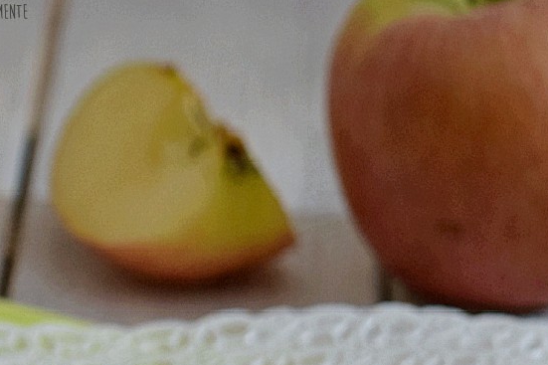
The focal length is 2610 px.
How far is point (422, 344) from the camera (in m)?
0.517
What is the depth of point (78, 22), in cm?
74.1
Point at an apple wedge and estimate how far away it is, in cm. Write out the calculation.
Location: (163, 182)
Edges: (74, 110), (268, 260)
Span in the image = sqrt((268 - 74)^2 + (260 - 110)^2) = 245 px
True span: about 5.4 cm
Distance from the camera = focal length * true span / span in the image = 2610 * 5.4 / 245 = 57.5 cm
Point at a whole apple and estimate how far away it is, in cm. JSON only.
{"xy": [502, 119], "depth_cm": 54.1}
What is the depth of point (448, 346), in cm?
51.7
